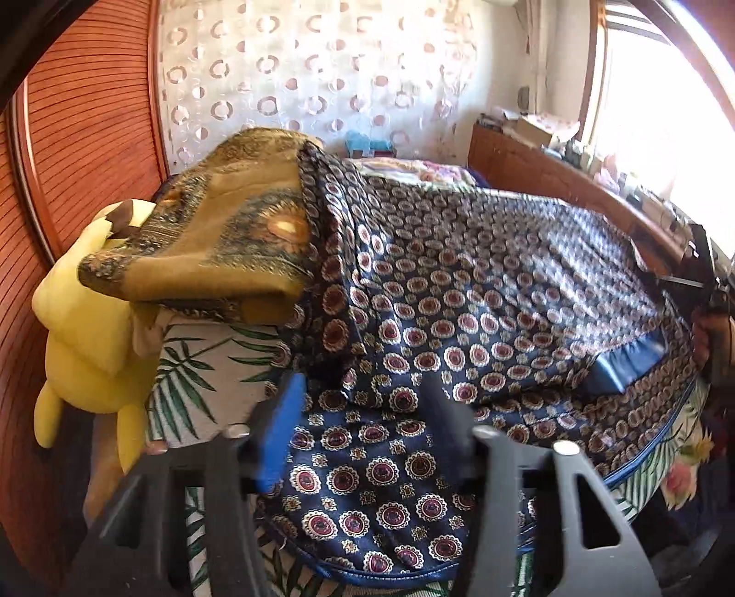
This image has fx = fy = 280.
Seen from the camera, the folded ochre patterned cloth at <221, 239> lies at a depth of 0.169 meters.
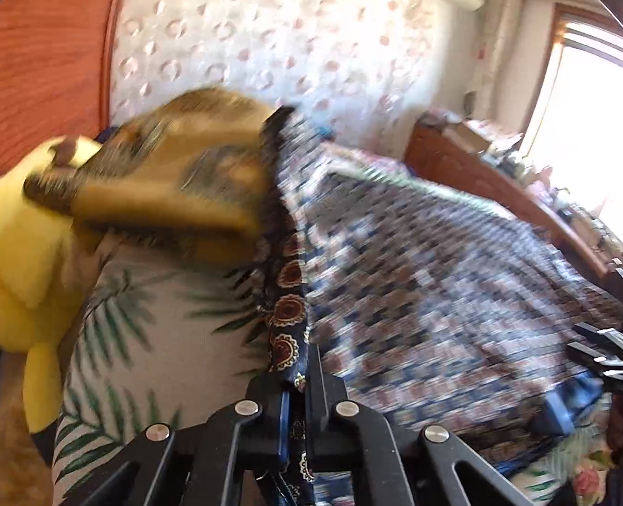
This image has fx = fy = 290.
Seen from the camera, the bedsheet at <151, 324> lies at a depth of 0.130 meters.
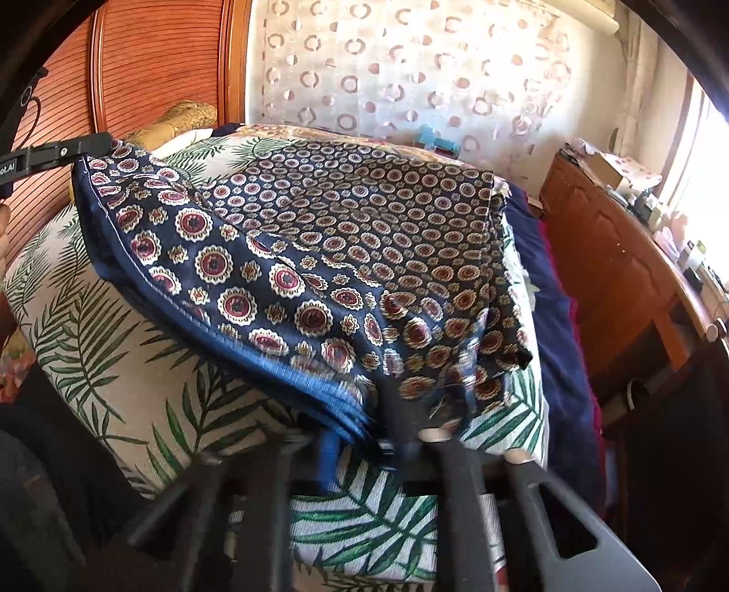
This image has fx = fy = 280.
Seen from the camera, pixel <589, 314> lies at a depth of 1.027 meters.
